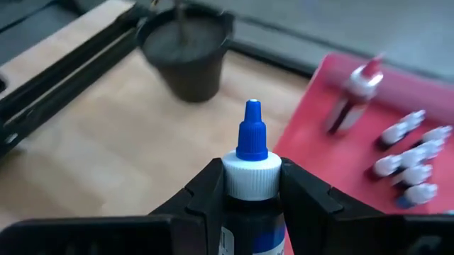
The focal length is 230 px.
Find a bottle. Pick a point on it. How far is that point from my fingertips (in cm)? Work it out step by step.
Where the fingertips would meet: at (252, 167), depth ≈ 10.9 cm
Bottle: at (366, 76), depth ≈ 23.2 cm
Forward = object depth - fingertip depth = 23.2 - 10.9 = 12.3 cm
Right of the fingertips ≈ 12.7 cm
Down from the fingertips ≈ -7.1 cm
Straight-line distance = √(forward² + right² + down²) = √(12.3² + 12.7² + (-7.1)²) = 19.1 cm
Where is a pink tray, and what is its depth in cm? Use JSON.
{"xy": [336, 156], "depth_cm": 29.6}
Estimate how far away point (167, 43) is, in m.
0.298
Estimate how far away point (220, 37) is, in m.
0.296
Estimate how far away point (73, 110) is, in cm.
35.2
